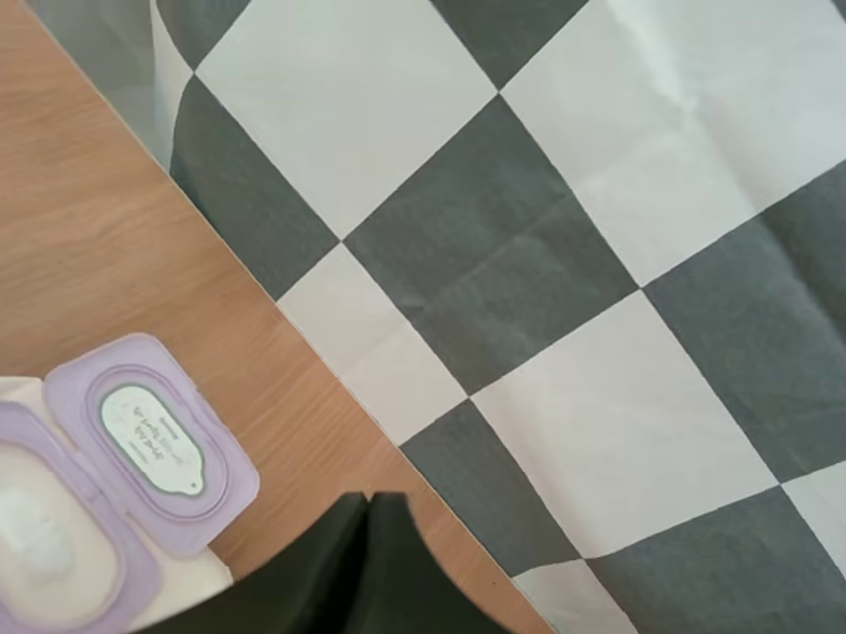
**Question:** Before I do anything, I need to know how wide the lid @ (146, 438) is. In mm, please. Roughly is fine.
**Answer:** 67

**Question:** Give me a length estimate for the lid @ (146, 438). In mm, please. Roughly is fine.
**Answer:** 109

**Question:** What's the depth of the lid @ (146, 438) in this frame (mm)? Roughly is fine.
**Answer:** 287

